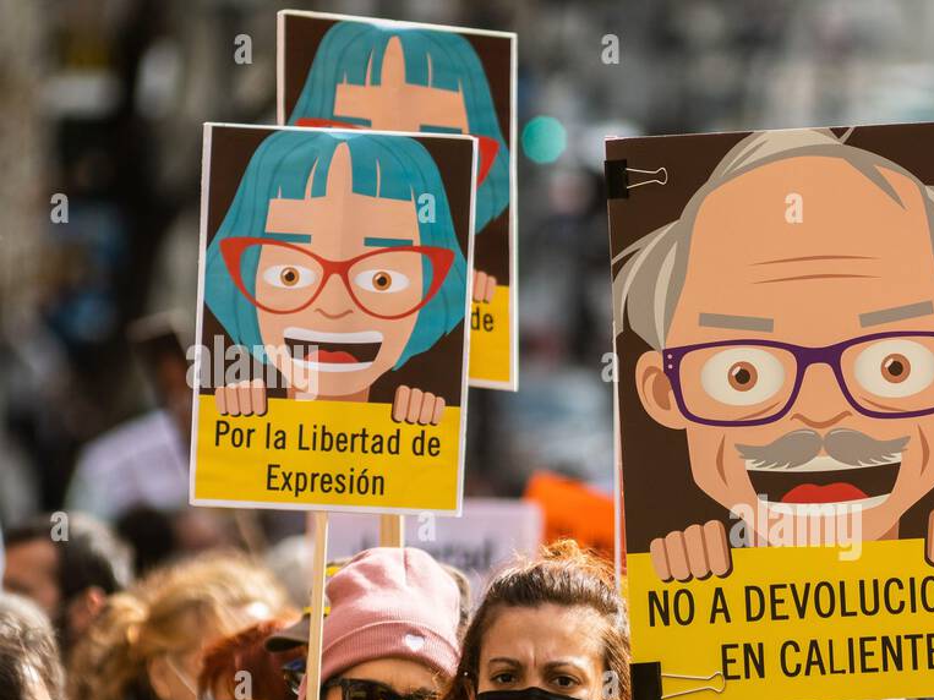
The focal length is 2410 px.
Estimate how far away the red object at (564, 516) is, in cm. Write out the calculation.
Edge pixels: (523, 497), (616, 523)
Real span ≈ 28.6 cm
Span in pixels = sqrt((616 - 523)^2 + (523 - 497)^2) = 97 px
Depth = focal length * real span / span in pixels = 2410 * 28.6 / 97 = 710.6 cm
